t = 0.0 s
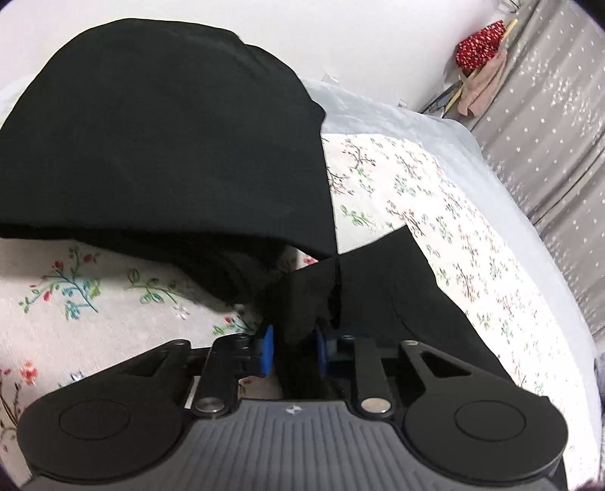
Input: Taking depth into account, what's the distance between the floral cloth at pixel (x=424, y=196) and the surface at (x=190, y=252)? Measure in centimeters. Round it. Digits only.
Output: 36
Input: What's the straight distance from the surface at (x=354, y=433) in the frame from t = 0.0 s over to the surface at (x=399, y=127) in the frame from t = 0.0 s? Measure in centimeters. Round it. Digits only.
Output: 66
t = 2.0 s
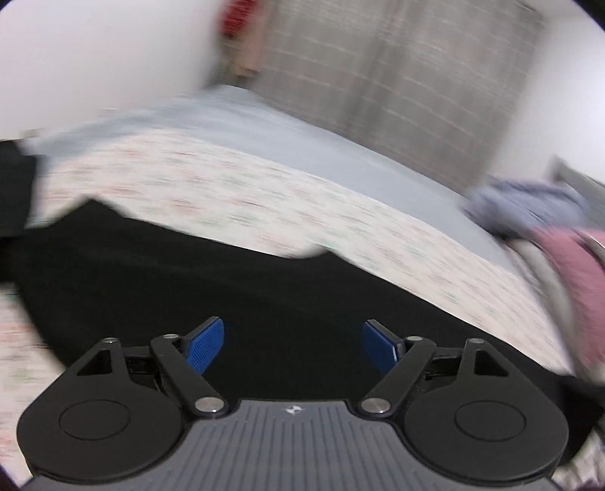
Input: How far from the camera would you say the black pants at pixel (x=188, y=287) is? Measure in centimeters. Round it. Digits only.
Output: 27
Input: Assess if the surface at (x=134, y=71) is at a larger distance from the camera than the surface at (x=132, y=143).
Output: yes
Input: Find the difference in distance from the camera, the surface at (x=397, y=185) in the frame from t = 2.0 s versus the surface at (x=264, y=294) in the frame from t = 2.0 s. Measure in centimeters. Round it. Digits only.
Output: 63
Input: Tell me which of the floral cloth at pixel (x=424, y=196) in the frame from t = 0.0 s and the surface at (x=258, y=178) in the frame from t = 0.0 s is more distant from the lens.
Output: floral cloth at pixel (x=424, y=196) in the frame from t = 0.0 s
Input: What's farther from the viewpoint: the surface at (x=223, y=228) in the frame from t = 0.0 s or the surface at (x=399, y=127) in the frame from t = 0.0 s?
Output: surface at (x=399, y=127) in the frame from t = 0.0 s
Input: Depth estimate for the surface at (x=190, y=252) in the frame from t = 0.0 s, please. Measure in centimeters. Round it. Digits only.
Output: 13
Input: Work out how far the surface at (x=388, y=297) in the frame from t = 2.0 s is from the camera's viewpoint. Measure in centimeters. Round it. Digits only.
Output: 35
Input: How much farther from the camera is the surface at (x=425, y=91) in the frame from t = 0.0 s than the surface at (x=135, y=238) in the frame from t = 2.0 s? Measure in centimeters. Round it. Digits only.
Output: 140
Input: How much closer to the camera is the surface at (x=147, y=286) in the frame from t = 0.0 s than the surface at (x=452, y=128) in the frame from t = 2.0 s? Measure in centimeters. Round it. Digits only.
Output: 174
